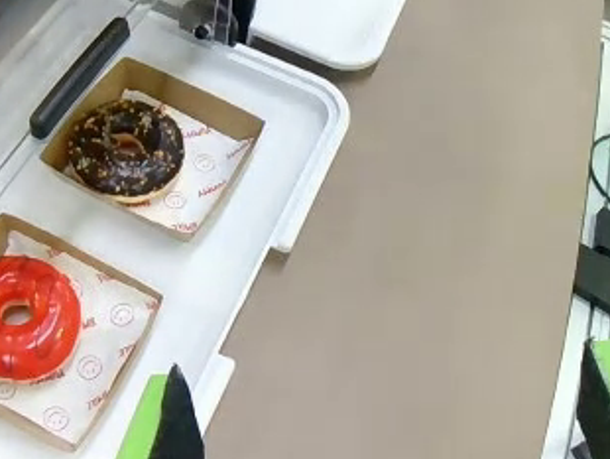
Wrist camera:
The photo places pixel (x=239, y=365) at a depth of 52.2 centimetres.
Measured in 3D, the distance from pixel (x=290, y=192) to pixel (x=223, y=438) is 21.0 centimetres.
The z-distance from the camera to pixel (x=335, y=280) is 57.3 centimetres.
